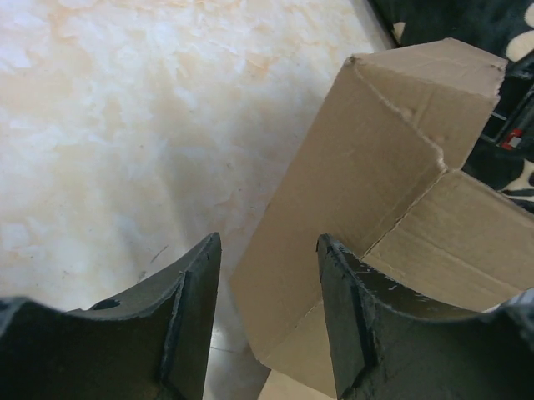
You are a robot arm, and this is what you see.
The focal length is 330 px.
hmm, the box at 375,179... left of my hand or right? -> right
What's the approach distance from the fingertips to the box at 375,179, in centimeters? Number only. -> 1.1
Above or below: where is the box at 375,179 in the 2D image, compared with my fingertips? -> above
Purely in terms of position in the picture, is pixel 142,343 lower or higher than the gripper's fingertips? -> lower
